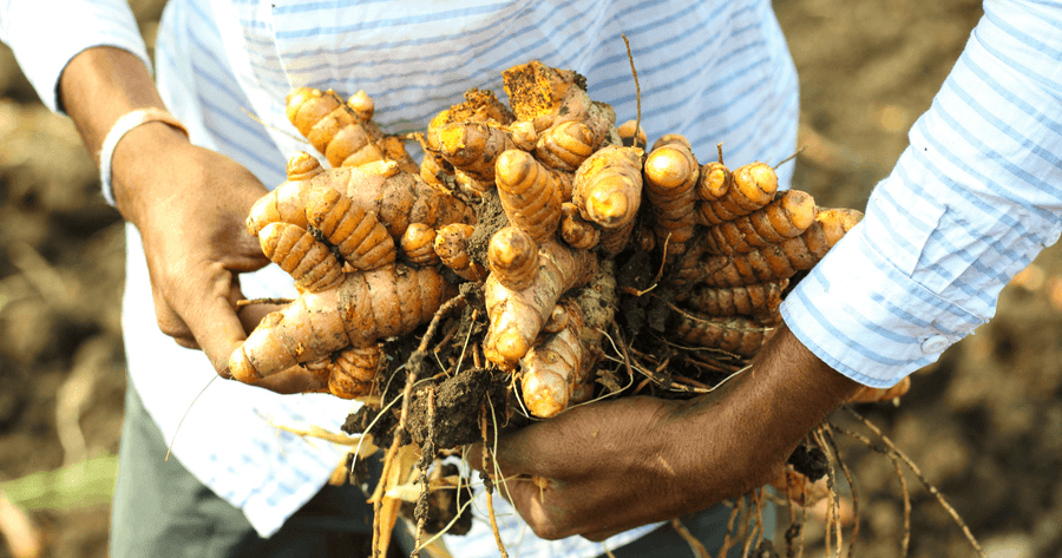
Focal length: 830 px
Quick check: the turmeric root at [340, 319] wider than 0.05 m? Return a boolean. False
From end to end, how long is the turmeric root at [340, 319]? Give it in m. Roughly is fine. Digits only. 0.13
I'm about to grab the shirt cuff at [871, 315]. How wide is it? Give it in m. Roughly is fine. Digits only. 0.09
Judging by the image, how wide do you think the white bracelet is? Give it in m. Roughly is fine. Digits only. 0.06
